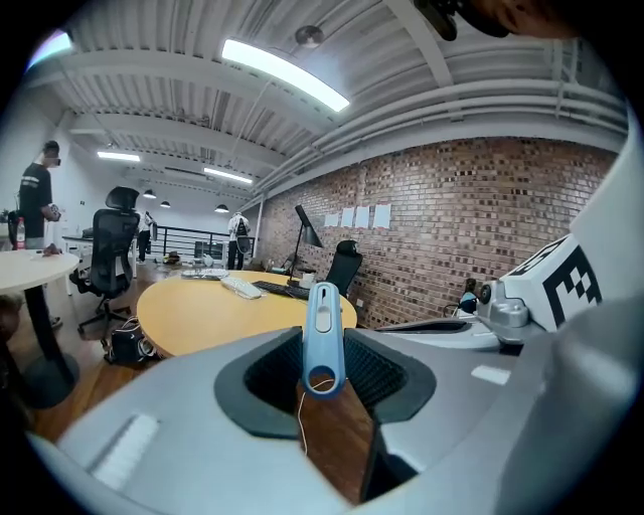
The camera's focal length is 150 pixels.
Query: In this picture, how far from the camera is the blue utility knife? Answer in a sentence.
Result: The camera is separated from the blue utility knife by 12 cm.
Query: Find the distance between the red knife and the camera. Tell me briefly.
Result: I can't spot any red knife.
